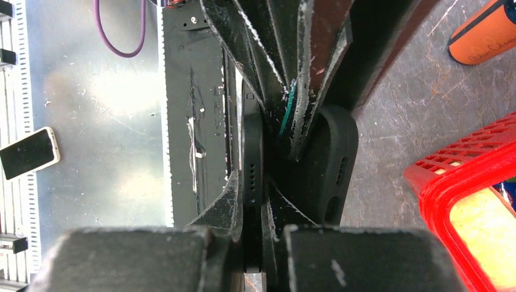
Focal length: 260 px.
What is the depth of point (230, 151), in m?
0.458
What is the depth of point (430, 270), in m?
0.032
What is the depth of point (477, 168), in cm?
15.6
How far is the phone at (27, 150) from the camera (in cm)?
58.9
